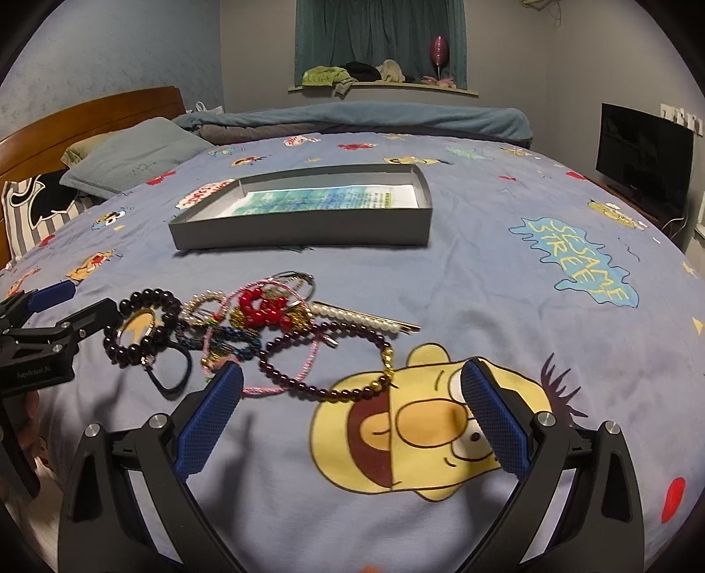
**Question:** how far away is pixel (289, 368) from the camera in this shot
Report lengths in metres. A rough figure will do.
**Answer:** ~0.14 metres

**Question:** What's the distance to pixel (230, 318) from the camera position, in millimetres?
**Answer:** ~179 millimetres

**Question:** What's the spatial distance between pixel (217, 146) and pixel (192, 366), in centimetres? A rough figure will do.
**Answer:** ~129 centimetres

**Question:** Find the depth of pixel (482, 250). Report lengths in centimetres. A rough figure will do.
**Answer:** ~23 centimetres

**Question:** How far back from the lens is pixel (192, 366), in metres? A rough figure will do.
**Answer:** ~0.15 metres

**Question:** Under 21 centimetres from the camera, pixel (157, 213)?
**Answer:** no

